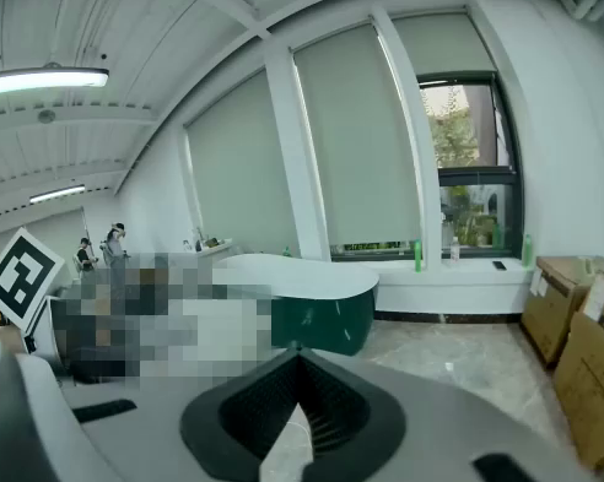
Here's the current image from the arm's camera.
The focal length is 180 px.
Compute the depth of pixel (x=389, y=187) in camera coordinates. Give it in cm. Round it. approximately 129 cm
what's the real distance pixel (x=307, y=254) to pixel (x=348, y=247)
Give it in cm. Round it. approximately 43 cm
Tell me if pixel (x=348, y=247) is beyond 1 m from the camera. yes
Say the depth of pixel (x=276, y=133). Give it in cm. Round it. approximately 157 cm
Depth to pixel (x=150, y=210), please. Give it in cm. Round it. approximately 279 cm
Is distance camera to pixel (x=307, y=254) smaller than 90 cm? no
